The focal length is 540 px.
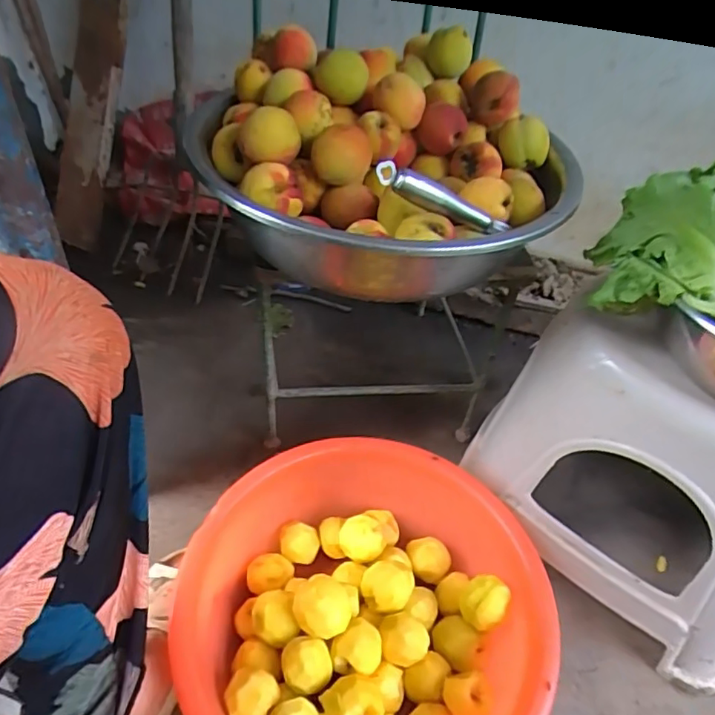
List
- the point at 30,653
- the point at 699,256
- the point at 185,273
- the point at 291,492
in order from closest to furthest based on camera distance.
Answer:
the point at 30,653, the point at 699,256, the point at 291,492, the point at 185,273

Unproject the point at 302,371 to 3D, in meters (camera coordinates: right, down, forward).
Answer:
(-0.091, 0.024, 0.894)

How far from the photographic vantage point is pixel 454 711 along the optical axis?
51.2cm

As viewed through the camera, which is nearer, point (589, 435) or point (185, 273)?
point (589, 435)

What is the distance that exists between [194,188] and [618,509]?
2.783ft

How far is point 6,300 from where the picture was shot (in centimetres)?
26.2

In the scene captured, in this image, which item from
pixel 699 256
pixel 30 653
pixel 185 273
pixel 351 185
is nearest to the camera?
pixel 30 653

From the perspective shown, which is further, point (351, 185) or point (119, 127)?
point (119, 127)

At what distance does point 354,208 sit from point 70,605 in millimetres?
383

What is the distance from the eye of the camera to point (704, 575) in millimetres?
516

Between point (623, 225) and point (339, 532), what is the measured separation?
1.416 ft

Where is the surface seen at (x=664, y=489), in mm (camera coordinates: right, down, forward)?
(441, 191, 780)

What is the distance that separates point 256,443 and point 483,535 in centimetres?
32.5

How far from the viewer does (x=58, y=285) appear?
282mm

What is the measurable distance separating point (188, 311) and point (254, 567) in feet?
1.678

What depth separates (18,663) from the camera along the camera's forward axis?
35.6cm

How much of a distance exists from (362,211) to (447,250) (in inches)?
4.89

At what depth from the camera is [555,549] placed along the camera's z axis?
23.76 inches

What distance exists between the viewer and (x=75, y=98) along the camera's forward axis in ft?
3.058

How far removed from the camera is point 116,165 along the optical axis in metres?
1.095

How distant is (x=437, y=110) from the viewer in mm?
557

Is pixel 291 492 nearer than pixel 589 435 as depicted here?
No

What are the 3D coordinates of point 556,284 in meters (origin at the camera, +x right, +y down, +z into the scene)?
(0.358, -0.131, 0.972)
